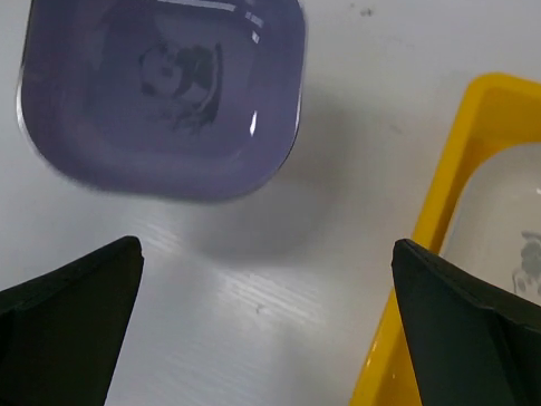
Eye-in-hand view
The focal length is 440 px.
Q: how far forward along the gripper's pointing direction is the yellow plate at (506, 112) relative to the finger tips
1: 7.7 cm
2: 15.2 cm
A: 2
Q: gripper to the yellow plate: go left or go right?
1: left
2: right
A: 2
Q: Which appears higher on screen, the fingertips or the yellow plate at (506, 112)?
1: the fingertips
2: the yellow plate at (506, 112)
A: 2
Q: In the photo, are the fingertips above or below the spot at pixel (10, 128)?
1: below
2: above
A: 1
